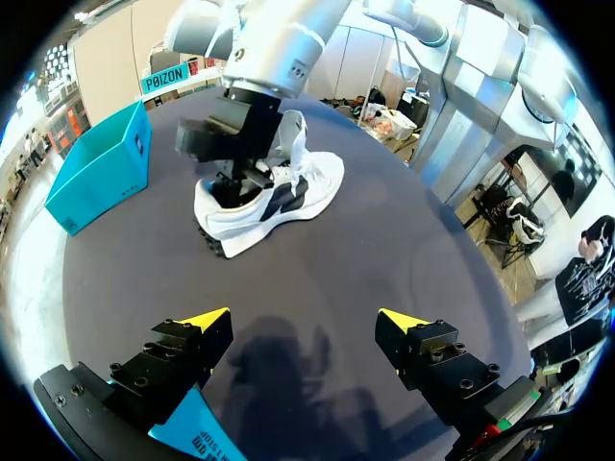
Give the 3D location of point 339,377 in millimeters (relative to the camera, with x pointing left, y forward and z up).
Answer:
(-47, 229, -198)

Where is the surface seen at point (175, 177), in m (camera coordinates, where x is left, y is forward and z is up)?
(0.304, 0.389, 0.136)

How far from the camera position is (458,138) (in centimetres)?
50.7

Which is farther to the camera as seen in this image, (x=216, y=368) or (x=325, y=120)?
(x=325, y=120)

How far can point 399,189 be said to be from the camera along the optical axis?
44.0 cm

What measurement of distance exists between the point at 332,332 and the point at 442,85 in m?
0.813

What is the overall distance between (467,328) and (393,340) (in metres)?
0.360

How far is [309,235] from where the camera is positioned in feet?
1.130

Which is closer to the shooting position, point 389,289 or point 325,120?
point 389,289

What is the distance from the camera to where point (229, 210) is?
0.254 metres

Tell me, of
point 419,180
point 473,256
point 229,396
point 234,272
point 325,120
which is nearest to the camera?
point 229,396

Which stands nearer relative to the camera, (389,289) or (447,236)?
(389,289)

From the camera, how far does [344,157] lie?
1.565 ft

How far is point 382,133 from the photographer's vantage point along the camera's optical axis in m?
1.980

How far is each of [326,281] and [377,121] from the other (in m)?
2.368

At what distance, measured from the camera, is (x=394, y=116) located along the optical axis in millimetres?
1970

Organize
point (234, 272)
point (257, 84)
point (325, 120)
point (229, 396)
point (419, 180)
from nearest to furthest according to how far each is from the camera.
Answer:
1. point (257, 84)
2. point (229, 396)
3. point (234, 272)
4. point (419, 180)
5. point (325, 120)

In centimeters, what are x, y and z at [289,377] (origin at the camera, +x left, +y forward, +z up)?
(2.2, 22.4, -19.1)

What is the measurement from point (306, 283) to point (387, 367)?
185 mm

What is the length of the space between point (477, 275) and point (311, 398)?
0.430m

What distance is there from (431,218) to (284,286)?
36.1 cm

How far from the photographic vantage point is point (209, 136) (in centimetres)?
15.7

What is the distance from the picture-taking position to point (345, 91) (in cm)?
225.6
